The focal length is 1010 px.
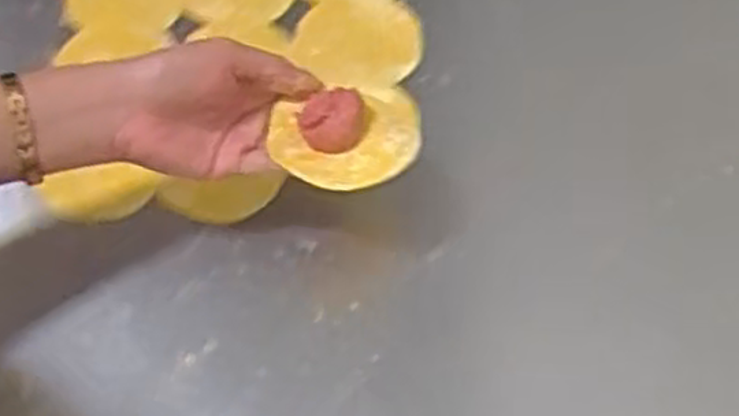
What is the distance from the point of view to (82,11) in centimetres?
71.7

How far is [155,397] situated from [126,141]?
14.6 cm

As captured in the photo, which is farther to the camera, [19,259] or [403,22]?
[403,22]

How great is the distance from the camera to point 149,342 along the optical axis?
0.572 m

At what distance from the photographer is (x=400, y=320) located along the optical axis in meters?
0.580

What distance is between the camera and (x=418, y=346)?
574 millimetres

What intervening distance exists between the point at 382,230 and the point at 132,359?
16.7 cm

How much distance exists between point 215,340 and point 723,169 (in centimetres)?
33.8

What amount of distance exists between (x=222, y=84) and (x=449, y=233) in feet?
0.570

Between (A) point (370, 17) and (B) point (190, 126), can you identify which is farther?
(A) point (370, 17)

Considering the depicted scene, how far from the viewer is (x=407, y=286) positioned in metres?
0.595

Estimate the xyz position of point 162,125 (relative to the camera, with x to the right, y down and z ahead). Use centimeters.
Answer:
(-11.0, -4.4, 53.1)

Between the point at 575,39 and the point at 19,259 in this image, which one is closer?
the point at 19,259

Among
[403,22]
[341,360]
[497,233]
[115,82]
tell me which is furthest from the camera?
[403,22]

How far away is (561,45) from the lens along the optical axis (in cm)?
70.1

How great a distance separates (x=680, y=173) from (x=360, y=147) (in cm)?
23.8

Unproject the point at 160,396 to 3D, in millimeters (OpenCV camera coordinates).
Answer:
(-117, 106, 560)

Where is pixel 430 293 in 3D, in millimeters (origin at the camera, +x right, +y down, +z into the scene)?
(36, 50, 595)

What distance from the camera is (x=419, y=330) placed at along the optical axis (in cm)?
58.0

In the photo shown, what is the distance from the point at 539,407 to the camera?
56.2cm

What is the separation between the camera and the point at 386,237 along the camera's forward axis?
2.011 feet

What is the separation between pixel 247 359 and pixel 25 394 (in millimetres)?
127

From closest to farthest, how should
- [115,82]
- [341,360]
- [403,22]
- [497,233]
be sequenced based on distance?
[115,82]
[341,360]
[497,233]
[403,22]
